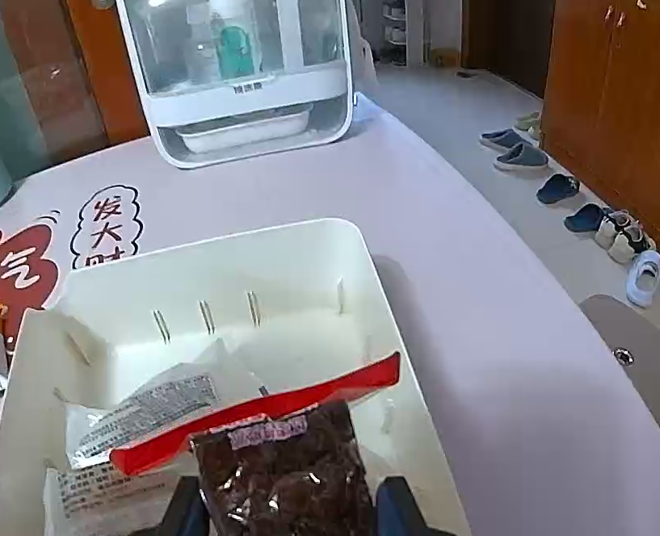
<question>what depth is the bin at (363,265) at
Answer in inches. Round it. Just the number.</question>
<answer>13</answer>
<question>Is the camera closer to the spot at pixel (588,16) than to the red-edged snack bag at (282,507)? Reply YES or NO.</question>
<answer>NO</answer>
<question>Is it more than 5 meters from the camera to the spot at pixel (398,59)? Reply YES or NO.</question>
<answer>NO</answer>
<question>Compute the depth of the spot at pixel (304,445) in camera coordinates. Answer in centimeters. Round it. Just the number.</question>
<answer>11</answer>
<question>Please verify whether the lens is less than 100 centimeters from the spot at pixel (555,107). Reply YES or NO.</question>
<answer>NO</answer>
